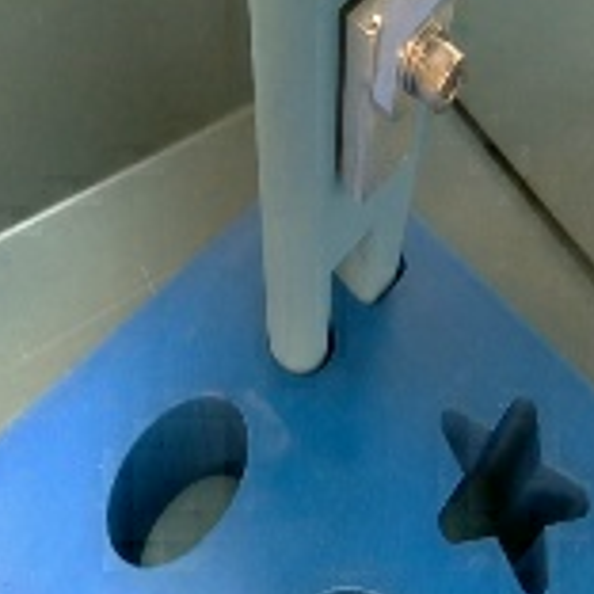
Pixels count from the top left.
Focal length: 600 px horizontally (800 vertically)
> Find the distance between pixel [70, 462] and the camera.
17.9 cm
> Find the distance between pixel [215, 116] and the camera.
31.0 cm
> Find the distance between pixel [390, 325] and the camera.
20.2 cm
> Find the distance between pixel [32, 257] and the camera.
27.2 cm
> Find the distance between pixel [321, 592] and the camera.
16.6 cm
